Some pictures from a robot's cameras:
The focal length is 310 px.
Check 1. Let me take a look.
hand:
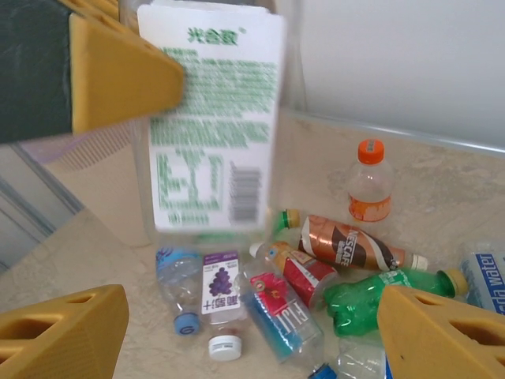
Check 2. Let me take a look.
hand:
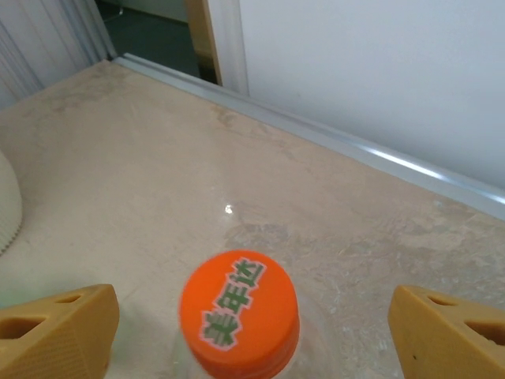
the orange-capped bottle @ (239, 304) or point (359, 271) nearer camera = orange-capped bottle @ (239, 304)
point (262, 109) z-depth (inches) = 16.4
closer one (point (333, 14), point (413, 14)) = point (413, 14)
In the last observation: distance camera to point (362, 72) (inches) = 14.7
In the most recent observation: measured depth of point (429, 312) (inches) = 2.9
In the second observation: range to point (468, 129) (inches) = 13.0
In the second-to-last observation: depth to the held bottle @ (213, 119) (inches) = 5.1
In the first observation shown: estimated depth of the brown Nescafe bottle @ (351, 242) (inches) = 16.1
